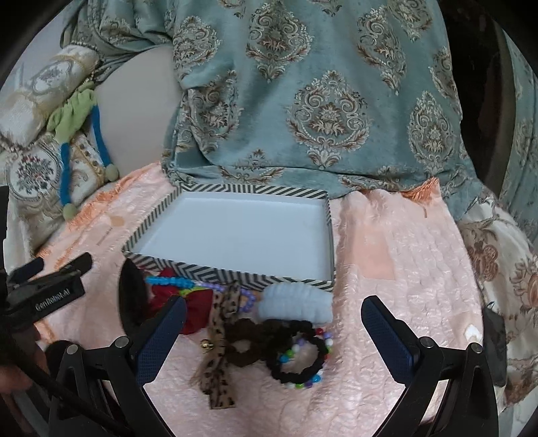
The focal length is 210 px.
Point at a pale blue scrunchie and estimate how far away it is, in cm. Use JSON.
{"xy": [298, 301], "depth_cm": 21.5}
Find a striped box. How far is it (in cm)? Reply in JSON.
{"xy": [206, 273], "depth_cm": 26.0}
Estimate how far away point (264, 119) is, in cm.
46.4
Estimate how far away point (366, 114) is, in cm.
40.0
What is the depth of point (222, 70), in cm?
41.6
